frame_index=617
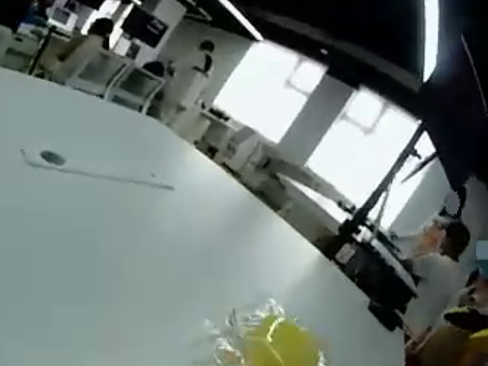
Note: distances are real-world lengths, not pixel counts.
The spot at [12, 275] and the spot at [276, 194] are 500.2 cm apart.
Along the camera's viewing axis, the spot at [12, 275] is 17.8 cm out.
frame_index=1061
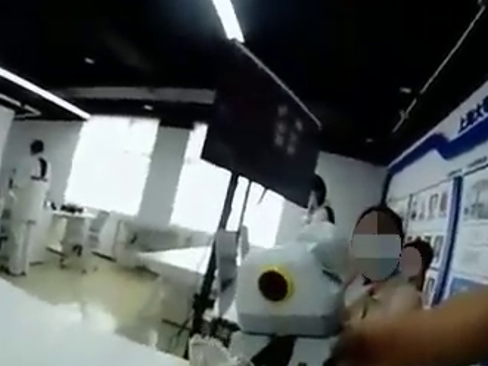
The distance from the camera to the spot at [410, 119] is 323.7 cm.
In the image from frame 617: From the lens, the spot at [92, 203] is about 35.1 cm away.
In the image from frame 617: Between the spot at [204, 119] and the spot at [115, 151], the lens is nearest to the spot at [115, 151].
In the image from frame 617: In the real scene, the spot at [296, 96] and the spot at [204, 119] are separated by 173.0 cm, point to point.
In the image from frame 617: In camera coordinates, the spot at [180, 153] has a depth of 90.4 cm.
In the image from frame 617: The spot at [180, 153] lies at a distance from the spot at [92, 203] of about 56.4 cm.
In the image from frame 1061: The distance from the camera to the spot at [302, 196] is 116.2 cm.
